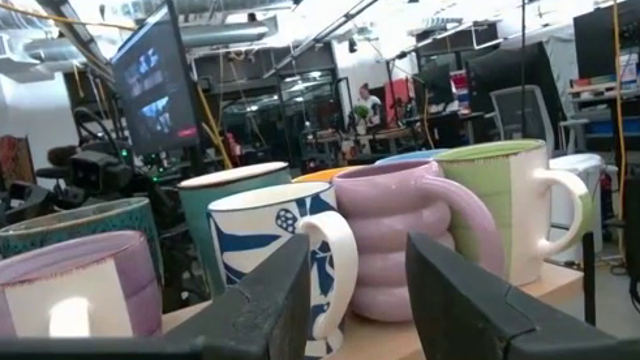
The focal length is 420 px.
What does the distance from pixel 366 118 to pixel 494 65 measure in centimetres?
146.3

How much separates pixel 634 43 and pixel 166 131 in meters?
2.499

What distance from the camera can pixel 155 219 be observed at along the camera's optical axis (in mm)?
695

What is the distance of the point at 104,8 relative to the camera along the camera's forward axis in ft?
12.687

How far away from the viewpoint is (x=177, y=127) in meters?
1.141

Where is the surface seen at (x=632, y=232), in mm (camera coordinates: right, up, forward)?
(1528, -258, 2030)

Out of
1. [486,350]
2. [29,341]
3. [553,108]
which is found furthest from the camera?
[553,108]

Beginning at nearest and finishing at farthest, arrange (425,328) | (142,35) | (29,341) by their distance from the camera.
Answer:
(29,341)
(425,328)
(142,35)

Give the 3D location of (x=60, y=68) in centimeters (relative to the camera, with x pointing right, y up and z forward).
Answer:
(-265.8, 114.2, 429.4)

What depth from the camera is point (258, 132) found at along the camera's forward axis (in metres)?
4.931

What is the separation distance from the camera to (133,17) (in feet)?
13.027

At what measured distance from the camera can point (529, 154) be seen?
1.006 feet

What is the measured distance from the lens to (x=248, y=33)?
491.6 cm

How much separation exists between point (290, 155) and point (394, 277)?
15.498ft

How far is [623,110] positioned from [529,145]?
2653 mm

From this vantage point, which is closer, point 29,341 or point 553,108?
point 29,341

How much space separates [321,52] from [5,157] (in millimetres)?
3610

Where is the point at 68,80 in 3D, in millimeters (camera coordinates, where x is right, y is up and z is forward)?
(-2720, 1078, 4535)

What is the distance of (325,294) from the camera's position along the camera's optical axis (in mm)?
275

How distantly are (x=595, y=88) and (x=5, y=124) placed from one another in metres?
5.281

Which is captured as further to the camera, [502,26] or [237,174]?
[502,26]

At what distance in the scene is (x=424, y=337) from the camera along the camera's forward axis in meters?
0.093
